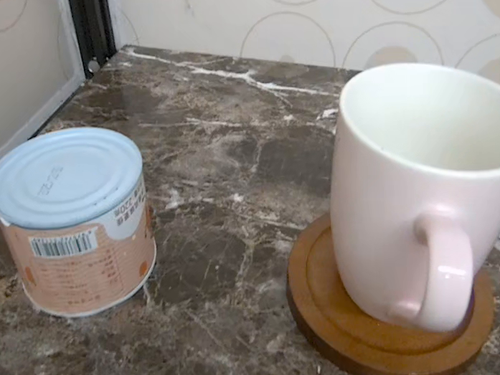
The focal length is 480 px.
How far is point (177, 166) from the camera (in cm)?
35.3
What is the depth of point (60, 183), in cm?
24.1
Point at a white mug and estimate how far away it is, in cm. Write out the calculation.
Location: (439, 138)
Edge pixels: (358, 304), (463, 71)
Apparent span = √((463 − 358)² + (304 − 71)²) = 256 px
Physical span ≈ 11.6 cm
Distance = focal length × physical span / apparent span = 480 × 11.6 / 256 = 21.8 cm
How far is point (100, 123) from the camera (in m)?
0.395
